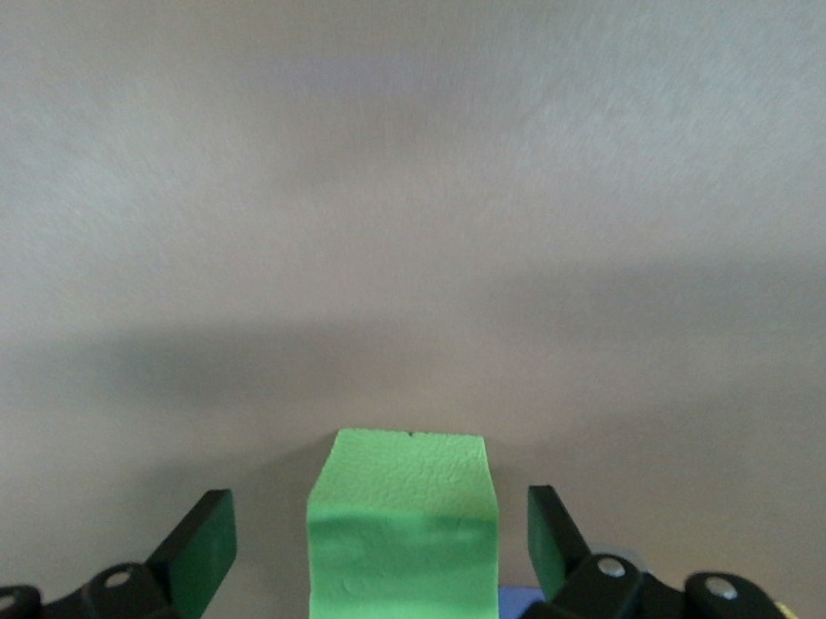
Checking: how far is the green block located at (403, 512) from my camera right now? No need to be exact.
151 mm.
What's the left-right separation from the fingertips to the green block located at (403, 512)? No need to be exact.
7 mm right.
